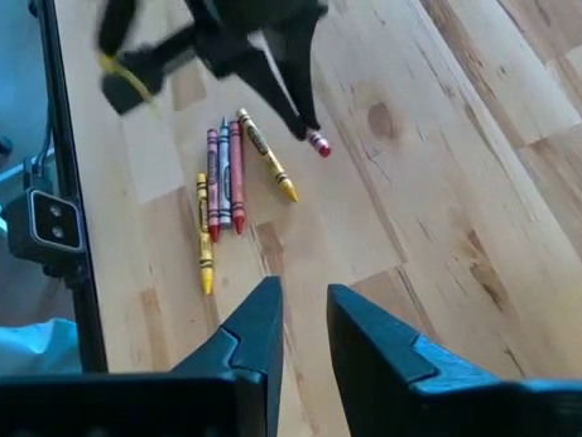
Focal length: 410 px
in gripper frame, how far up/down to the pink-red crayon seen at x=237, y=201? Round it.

3 centimeters down.

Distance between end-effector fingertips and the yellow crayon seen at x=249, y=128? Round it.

~23 centimeters.

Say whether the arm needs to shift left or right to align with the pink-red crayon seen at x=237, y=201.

Left.

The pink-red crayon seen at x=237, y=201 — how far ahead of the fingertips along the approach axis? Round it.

~19 centimeters.

